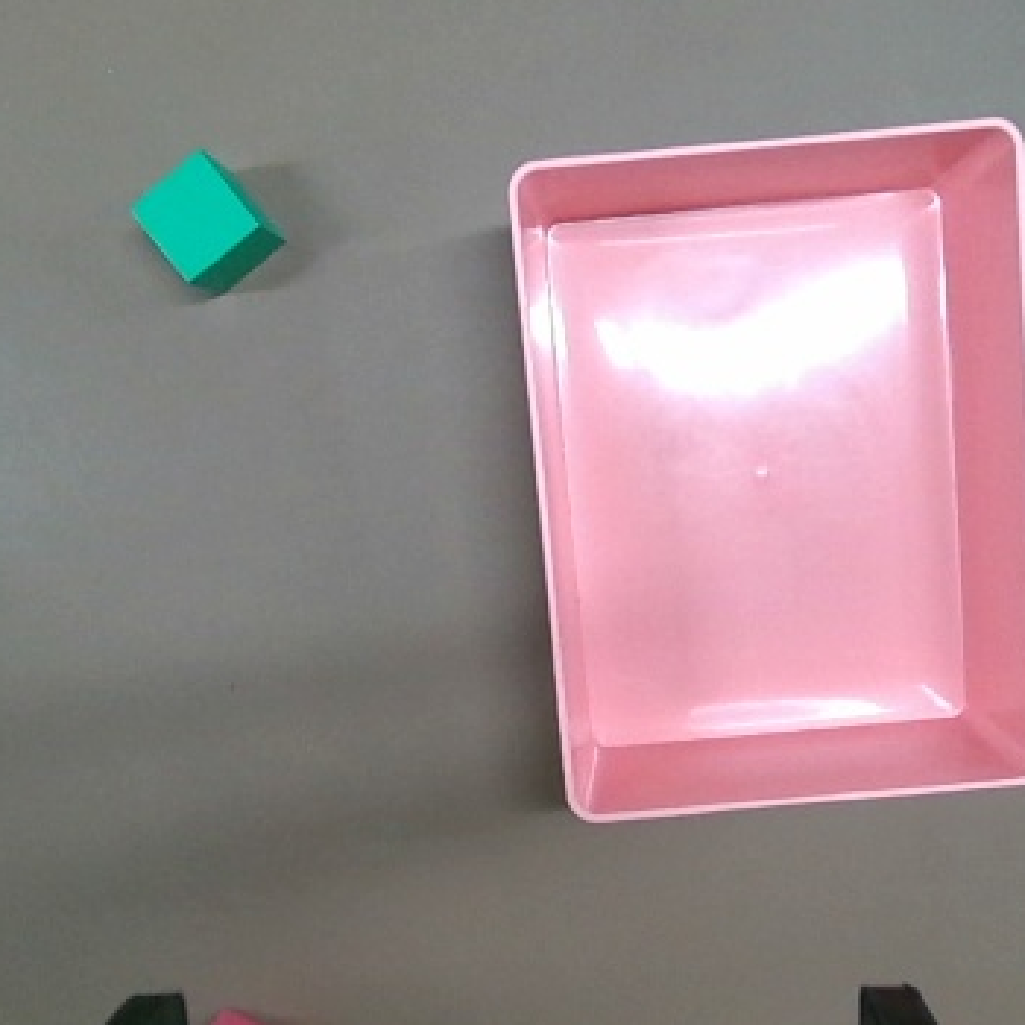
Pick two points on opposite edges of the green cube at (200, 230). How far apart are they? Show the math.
Actual size: about 5.2 cm
Edge pixels: (169, 257), (245, 193)
Size in the image = sqrt((245 - 169)^2 + (257 - 193)^2) = 99 px
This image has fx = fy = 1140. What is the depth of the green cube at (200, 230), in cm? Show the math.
Distance = focal length * actual size / size in the image = 1140 * 5.2 / 99 = 59.9 cm
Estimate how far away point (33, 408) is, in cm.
64.2
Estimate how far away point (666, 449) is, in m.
0.642
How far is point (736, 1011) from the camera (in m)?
0.691
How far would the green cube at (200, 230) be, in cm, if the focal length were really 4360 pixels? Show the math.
Distance = focal length * actual size / size in the image = 4360 * 5.2 / 99 = 229.0 cm
